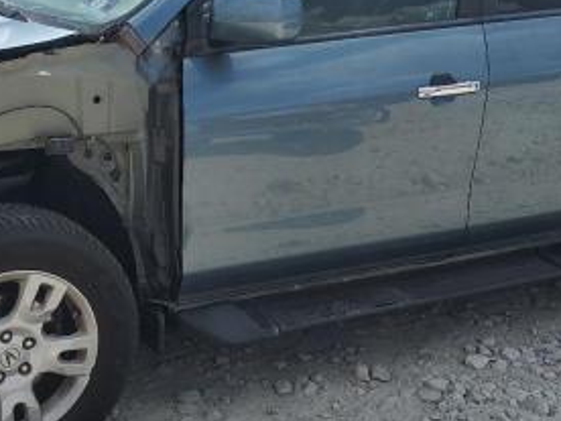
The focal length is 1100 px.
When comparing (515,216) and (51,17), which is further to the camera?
(515,216)

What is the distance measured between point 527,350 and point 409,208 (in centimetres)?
96

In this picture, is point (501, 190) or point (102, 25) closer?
point (102, 25)

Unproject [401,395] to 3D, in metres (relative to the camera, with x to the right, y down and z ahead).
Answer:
(0.44, 0.68, 4.11)

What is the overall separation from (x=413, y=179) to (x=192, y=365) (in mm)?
1116

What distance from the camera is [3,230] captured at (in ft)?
10.4

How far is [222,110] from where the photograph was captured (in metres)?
3.46

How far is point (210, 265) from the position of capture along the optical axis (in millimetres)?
3625

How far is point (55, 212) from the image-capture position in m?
3.43

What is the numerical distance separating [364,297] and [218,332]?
0.64 m

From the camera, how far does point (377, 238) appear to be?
398 cm

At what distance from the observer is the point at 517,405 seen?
4.11m

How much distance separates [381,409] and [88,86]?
159 cm

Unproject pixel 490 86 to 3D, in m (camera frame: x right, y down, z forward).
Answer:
(0.76, -0.45, 4.01)

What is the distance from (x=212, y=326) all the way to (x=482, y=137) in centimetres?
123

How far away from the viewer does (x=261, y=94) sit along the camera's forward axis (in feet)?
11.6

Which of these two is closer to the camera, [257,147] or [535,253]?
[257,147]

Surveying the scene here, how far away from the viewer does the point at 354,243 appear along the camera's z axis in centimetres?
393

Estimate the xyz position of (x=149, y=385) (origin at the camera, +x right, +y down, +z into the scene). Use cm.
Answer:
(-49, 65, 408)

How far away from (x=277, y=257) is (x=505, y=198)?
101cm

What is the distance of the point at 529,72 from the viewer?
4.11 meters
